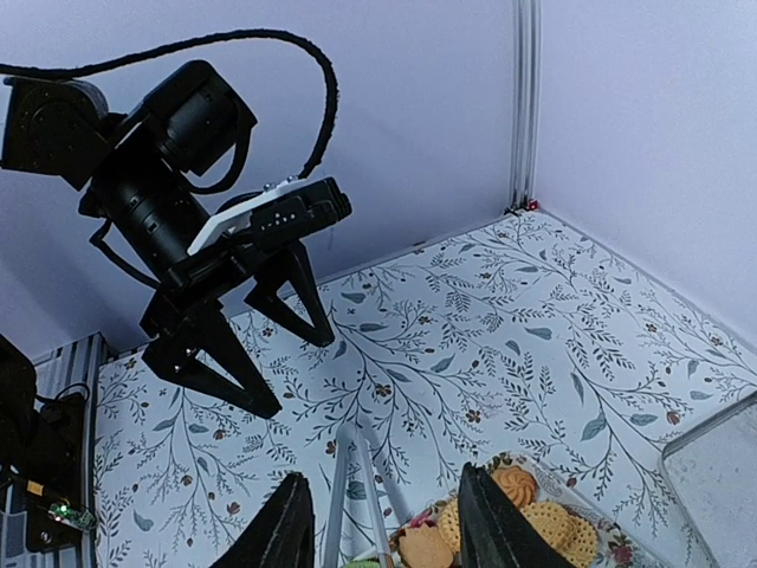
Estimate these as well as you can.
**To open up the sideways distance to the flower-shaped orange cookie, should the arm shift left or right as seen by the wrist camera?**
left

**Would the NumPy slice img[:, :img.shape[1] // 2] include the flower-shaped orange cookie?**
no

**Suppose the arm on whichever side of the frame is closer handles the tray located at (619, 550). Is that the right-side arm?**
yes

